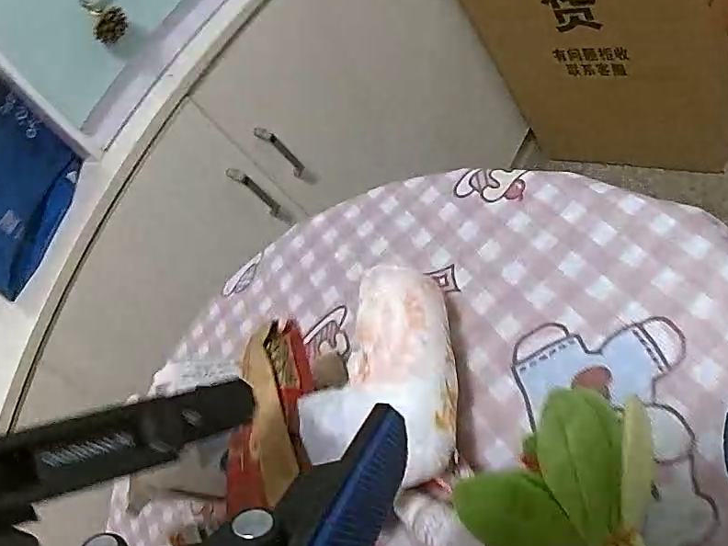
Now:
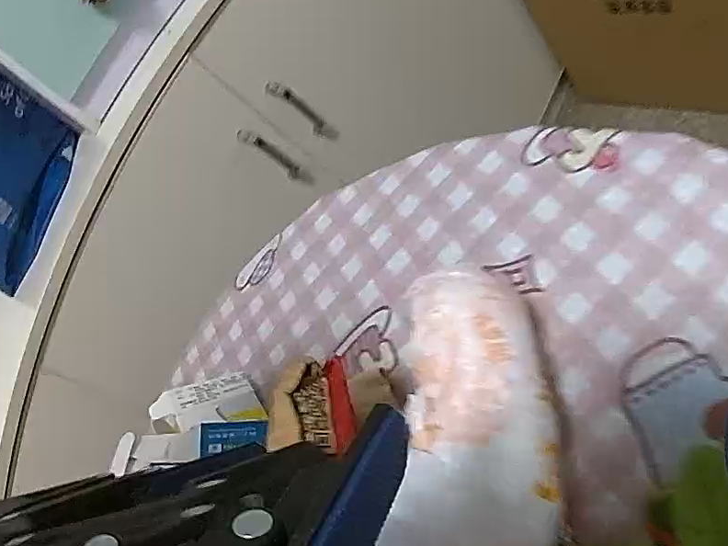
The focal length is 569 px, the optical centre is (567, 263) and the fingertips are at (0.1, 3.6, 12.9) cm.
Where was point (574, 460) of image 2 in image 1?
[473, 415]
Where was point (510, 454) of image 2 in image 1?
[419, 393]
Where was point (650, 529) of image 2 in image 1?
[523, 460]
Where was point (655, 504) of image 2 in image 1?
[528, 440]
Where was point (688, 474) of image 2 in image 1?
[547, 412]
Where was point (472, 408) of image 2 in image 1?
[395, 359]
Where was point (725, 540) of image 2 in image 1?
[572, 460]
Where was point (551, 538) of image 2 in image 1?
[446, 461]
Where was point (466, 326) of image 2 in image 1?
[397, 304]
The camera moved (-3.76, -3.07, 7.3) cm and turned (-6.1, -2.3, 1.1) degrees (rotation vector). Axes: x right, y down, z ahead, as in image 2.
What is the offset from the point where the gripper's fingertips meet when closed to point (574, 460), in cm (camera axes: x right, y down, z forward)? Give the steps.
In image 1: (473, 415)
Lens distortion: small
Without the rotation = (473, 415) rotated by (6.1, 2.3, -1.1) degrees = (500, 352)
Parallax in y = 352 − 460 = -108 px
Pixels from centre = 352 − 263 = 89 px
Depth = (focal length × move down − pixels from centre × move ahead) ÷ parallax = (569 × (-3.07) − 89 × 7.3) ÷ (-108) = (-1746.83 − 649.7) ÷ (-108) = -2396.53 ÷ (-108) = 22.2 cm
Right of the camera ≈ 0.3 cm
Down from the camera ≈ 8.0 cm
Offset = (right, down, depth) − fingertips = (0.3, 8.0, 22.2) − (0.1, 3.6, 12.9) = (0.2, 4.4, 9.3) cm
Between the fingers? no
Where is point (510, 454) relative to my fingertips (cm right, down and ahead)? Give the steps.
In image 1: (419, 393)
Lens distortion: small
Without the rotation = (419, 393) rotated by (6.1, 2.3, -1.1) degrees = (448, 332)
Parallax in y = 332 − 454 = -122 px
Pixels from centre = 332 − 263 = 69 px
Depth = (focal length × move down − pixels from centre × move ahead) ÷ parallax = (569 × (-3.07) − 69 × 7.3) ÷ (-122) = (-1746.83 − 503.7) ÷ (-122) = -2250.53 ÷ (-122) = 18.4 cm
Right of the camera ≈ -1.9 cm
Down from the camera ≈ 6.5 cm
Offset = (right, down, depth) − fingertips = (-1.9, 6.5, 18.4) − (0.1, 3.6, 12.9) = (-2.0, 2.9, 5.5) cm
Between the fingers? no
